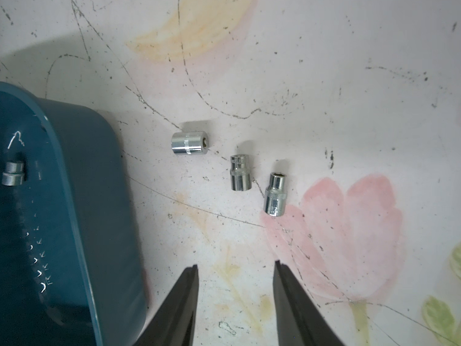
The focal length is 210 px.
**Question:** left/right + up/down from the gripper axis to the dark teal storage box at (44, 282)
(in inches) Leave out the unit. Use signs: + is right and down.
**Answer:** (-8.7, 5.4)

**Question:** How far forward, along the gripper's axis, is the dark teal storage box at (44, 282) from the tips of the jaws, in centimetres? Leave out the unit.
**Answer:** 9.1

